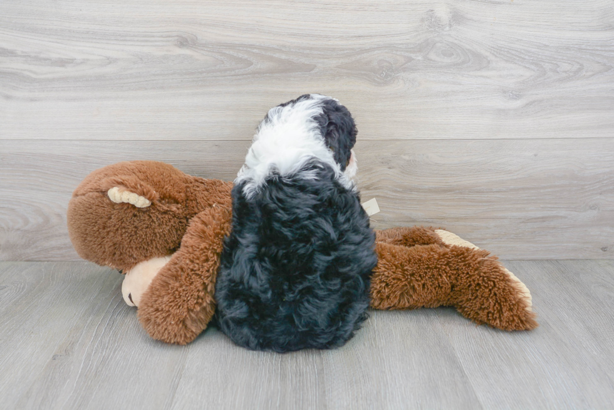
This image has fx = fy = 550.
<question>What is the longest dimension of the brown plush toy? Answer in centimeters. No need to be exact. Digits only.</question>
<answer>55</answer>
